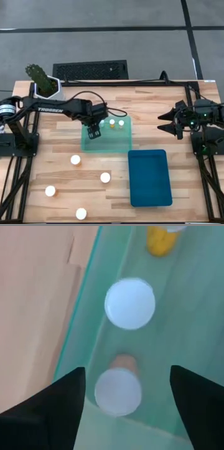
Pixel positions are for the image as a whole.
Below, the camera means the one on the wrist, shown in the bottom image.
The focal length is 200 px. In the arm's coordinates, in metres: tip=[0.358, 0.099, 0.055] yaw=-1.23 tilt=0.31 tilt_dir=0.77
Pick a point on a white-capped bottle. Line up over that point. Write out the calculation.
White-capped bottle: pixel (119, 391)
Going straight down, the gripper lands at: (126, 375)
Error right in the picture ~ -0.004 m
Error up in the picture ~ -0.009 m
Picture right, in the arm's axes = (cos(yaw), sin(yaw)) = (cos(-1.23), sin(-1.23)) = (0.334, -0.942)
Picture up, in the arm's axes = (-sin(yaw), cos(yaw)) = (0.942, 0.334)
Move = error right * picture right + error up * picture up = -0.004 * (0.334, -0.942) + (-0.009) * (0.942, 0.334) = (-0.010, 0.001) m
New position = tip + move = (0.358, 0.099) + (-0.010, 0.001) = (0.348, 0.100) m
Length of the move = sqrt((-0.010)**2 + 0.001**2) = 0.010 m
Lined up before the move (within 0.02 m)? 0.010 < 0.02, so yes
